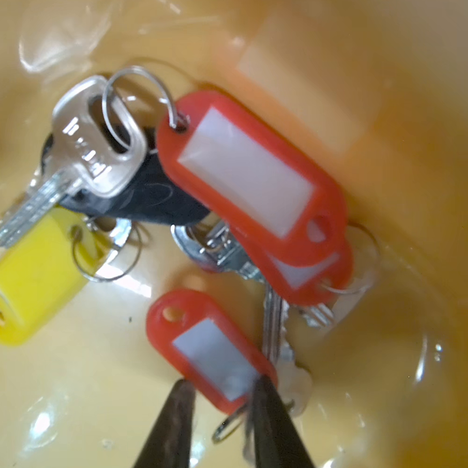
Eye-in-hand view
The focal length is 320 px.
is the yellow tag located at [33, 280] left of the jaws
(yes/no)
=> Yes.
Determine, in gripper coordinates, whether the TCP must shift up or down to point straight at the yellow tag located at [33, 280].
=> In the gripper's frame, pointing straight at the yellow tag located at [33, 280] requires the gripper to move up.
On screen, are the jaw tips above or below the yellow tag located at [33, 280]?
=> The jaw tips appear below the yellow tag located at [33, 280] in the shot.
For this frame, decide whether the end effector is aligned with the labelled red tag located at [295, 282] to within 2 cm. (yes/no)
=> No.
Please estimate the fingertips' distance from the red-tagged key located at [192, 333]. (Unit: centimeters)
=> The red-tagged key located at [192, 333] is located 2.0 cm from the end effector's fingertips.
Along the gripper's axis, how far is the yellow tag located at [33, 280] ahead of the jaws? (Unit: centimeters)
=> To be level with the yellow tag located at [33, 280], the gripper must still advance 0.9 cm.
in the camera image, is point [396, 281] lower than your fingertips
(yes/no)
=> No.
